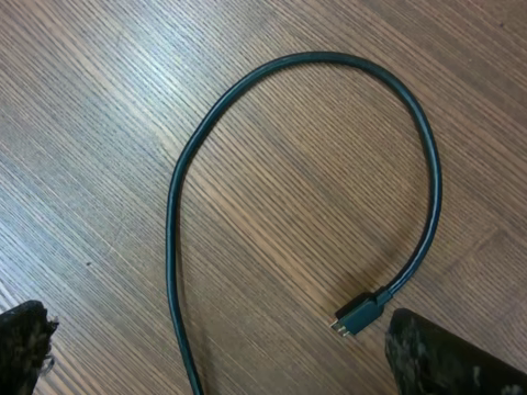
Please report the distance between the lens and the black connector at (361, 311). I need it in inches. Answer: 7.3 inches
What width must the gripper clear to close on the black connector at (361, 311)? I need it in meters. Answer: 0.015 meters
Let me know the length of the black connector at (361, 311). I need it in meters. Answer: 0.033 meters
